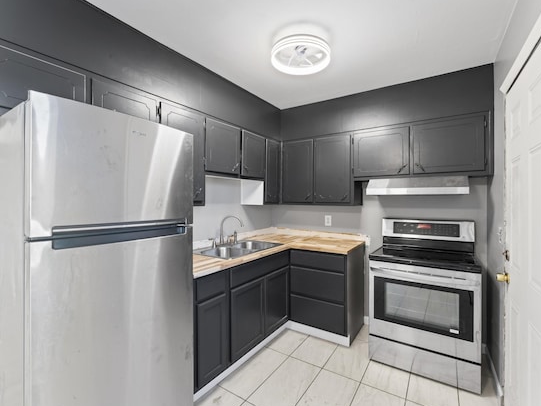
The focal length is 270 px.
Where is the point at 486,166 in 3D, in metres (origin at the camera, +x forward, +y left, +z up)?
(2.24, -1.83, 0.31)

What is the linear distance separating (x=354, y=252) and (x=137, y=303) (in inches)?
83.3

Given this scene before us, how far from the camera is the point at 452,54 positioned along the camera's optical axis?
211 cm

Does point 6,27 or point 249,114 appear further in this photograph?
point 249,114

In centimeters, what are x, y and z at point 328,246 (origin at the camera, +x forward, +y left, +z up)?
(273, -60, -45)

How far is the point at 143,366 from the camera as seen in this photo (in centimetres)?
130

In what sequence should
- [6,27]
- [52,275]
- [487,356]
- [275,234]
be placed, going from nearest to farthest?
[52,275] < [6,27] < [487,356] < [275,234]

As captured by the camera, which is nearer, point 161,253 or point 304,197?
point 161,253

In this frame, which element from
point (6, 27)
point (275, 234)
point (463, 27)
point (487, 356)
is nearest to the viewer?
point (6, 27)

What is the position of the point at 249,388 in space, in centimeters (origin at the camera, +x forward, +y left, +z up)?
(202, 16, -140)

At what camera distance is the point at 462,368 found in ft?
6.55

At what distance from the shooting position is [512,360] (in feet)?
5.05

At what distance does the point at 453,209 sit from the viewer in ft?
8.51

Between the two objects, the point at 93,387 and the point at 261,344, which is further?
the point at 261,344

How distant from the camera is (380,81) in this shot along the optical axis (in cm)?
260

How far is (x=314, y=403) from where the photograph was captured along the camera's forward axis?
187 centimetres

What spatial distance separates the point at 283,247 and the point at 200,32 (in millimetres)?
1967

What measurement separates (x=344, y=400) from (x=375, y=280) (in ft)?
3.10

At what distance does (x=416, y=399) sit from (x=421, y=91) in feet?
8.48

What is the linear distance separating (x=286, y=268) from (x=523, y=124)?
2139 mm

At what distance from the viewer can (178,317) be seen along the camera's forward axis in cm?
147

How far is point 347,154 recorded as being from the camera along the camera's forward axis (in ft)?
9.62

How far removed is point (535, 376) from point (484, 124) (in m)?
1.91
